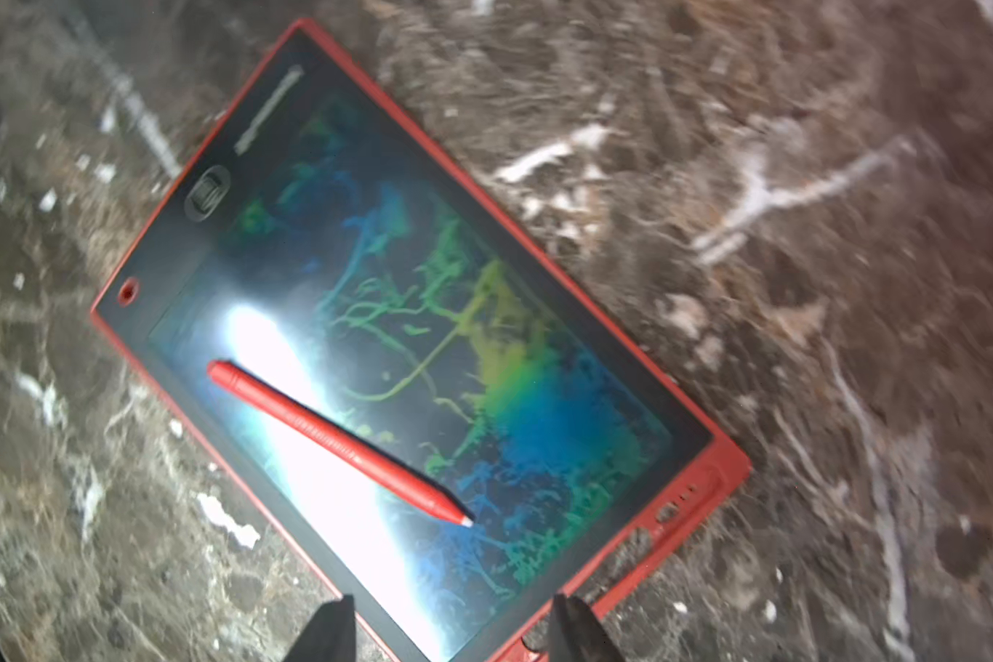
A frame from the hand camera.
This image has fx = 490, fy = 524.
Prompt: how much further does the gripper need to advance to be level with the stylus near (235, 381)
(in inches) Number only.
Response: 4.2

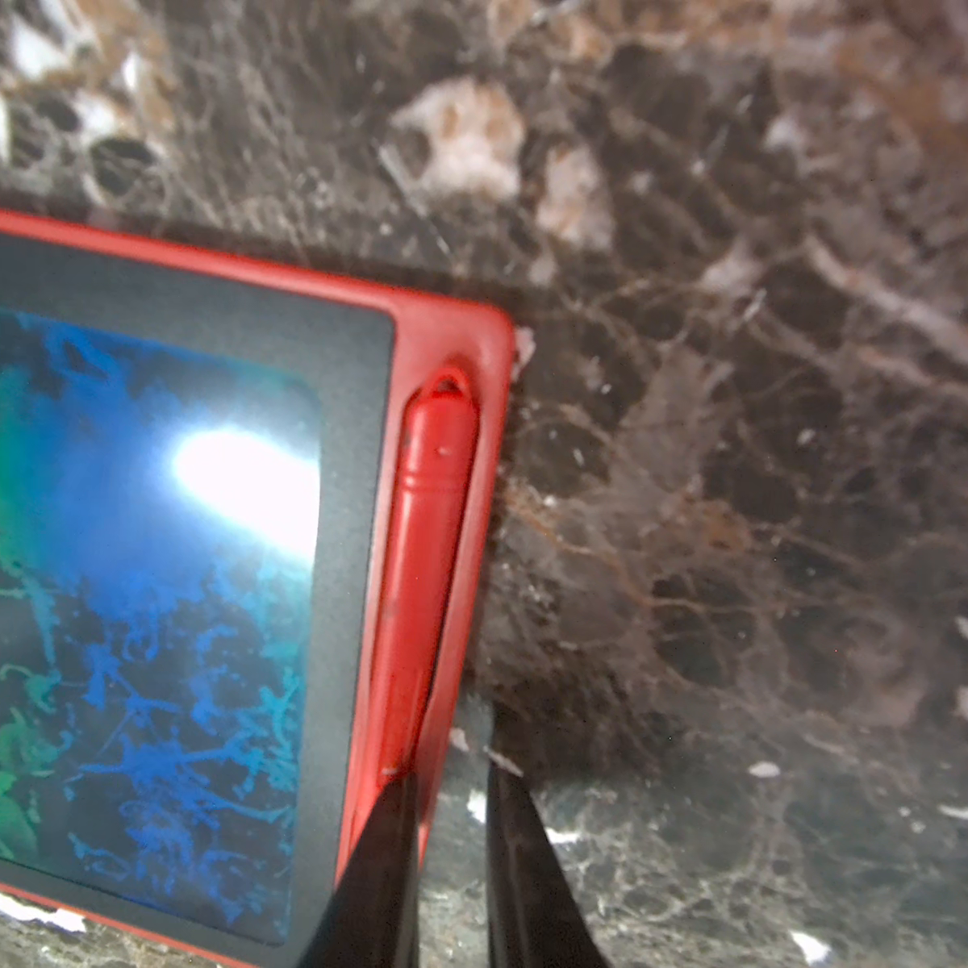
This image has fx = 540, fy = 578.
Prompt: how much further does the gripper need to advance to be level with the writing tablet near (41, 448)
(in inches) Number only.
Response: 0.7

